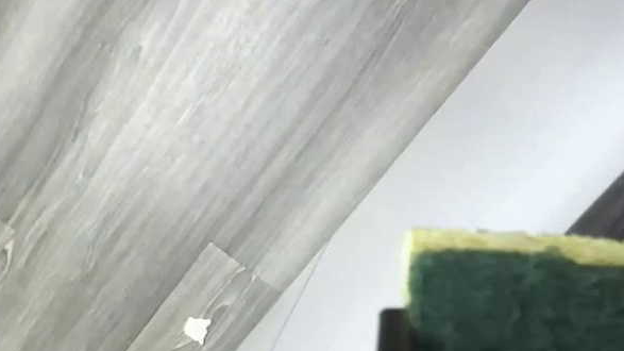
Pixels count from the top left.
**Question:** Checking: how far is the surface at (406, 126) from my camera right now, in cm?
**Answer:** 110.7 centimeters.

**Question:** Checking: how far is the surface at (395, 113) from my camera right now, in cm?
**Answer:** 110.6 centimeters.

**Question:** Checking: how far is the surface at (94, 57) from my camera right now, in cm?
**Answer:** 118.1 centimeters.

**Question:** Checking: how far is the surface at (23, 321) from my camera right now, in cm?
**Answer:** 134.1 centimeters.

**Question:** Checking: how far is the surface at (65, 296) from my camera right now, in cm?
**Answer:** 130.8 centimeters.

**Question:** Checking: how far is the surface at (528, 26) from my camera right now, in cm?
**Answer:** 87.5 centimeters.

